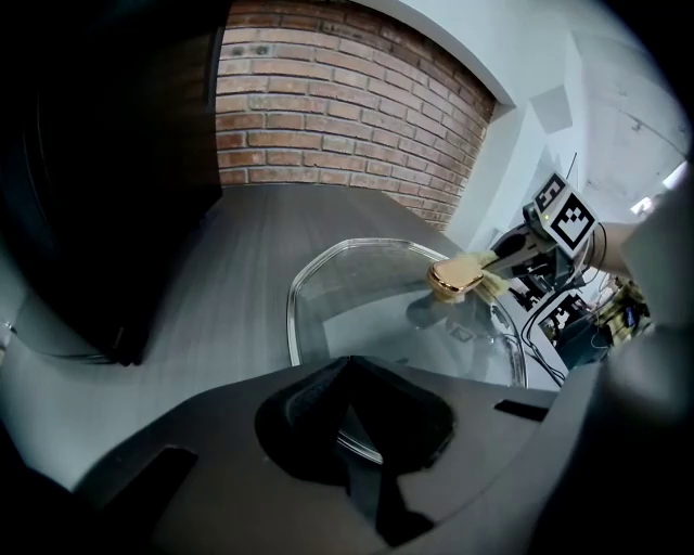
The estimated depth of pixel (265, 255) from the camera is 21.5 cm.
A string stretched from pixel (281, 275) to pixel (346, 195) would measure 40.4 cm.
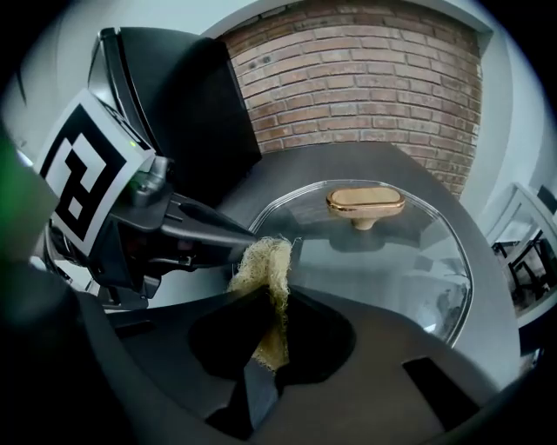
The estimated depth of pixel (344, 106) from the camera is 41.6 cm.
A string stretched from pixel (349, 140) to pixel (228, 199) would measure 58.3 cm.
